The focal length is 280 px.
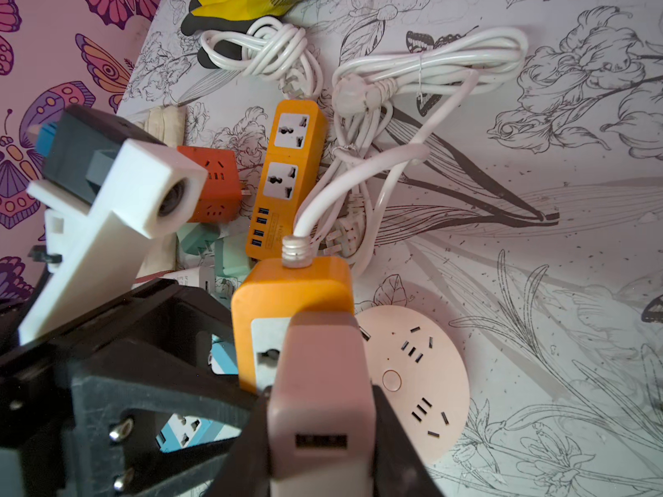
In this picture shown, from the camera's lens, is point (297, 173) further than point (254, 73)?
No

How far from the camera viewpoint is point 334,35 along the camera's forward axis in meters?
0.337

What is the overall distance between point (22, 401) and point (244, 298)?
0.249 feet

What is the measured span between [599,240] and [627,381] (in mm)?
91

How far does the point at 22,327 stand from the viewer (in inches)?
3.89

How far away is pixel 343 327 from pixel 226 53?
40.2 centimetres

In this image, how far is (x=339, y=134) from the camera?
0.294m

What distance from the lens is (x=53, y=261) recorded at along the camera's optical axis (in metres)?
0.104

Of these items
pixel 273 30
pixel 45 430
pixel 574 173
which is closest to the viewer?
pixel 45 430

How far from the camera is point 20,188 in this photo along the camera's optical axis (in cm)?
45.4

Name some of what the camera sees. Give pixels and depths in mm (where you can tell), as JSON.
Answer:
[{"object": "red cube socket", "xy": [216, 194], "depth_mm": 287}, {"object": "plug", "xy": [320, 365]}]

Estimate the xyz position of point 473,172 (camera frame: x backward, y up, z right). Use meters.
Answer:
(-0.254, 0.063, 0.126)

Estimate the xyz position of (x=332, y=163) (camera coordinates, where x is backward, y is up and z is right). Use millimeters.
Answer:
(-289, 82, 1)

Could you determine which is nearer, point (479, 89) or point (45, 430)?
point (45, 430)

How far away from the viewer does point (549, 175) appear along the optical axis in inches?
9.14

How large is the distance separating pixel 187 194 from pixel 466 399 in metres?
0.214

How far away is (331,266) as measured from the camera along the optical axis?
0.114 m

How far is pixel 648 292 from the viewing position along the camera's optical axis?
7.88 inches
